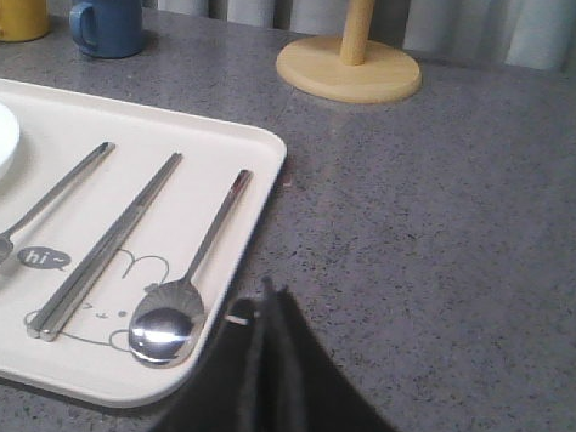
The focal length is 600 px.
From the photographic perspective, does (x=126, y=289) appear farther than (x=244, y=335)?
Yes

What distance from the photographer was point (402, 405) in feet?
0.978

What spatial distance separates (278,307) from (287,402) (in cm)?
3.0

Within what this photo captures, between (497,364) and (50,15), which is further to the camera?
(50,15)

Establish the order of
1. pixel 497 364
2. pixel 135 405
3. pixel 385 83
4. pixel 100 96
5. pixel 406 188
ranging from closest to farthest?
pixel 135 405, pixel 497 364, pixel 406 188, pixel 100 96, pixel 385 83

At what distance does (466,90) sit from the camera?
2.013ft

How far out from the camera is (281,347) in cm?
9.3

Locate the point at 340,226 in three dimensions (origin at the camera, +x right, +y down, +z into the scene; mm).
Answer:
(35, 7, 407)

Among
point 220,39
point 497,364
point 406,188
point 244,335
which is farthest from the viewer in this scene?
point 220,39

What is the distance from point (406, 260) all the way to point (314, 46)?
33.7cm

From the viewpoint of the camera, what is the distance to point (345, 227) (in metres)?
0.406

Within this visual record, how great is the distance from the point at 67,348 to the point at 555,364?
0.252 metres

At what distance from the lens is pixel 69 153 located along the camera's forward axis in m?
0.439

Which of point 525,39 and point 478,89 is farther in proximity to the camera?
point 525,39

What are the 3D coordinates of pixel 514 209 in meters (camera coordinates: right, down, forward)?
(0.163, -0.005, 0.446)

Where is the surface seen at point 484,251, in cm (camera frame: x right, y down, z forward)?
(12.7, 2.3, 40.1)

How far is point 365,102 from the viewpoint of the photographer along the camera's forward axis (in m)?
0.567

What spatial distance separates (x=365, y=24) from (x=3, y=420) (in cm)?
47.9

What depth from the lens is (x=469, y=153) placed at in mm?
508

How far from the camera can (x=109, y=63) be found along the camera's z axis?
58.3cm

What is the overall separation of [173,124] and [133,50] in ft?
0.556

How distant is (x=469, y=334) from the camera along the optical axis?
34.0 cm

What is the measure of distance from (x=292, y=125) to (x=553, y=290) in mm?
243
